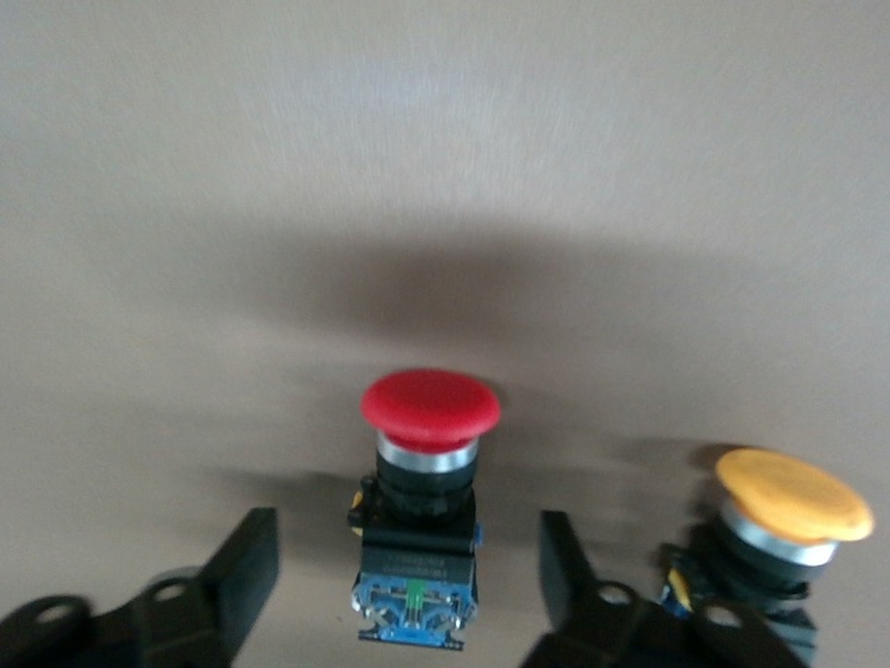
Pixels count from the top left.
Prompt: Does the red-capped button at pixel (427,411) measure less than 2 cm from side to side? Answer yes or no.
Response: No.

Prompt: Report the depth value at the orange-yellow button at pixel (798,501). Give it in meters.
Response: Roughly 0.147 m.

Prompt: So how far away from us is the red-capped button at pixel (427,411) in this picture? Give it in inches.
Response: Roughly 5.8 in.

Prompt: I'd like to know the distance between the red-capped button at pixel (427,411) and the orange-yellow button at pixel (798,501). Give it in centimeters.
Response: Roughly 10.6 cm.

